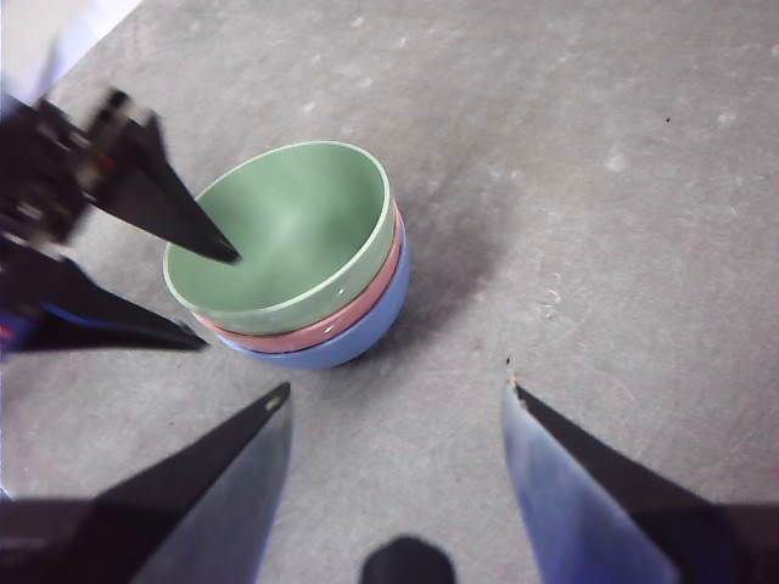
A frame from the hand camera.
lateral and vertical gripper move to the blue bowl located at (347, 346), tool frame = left: 3.2 cm, then down: 8.6 cm
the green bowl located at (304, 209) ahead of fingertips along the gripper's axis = 29.8 cm
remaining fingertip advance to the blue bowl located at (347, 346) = 19.5 cm
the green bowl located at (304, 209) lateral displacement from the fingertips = left: 7.1 cm
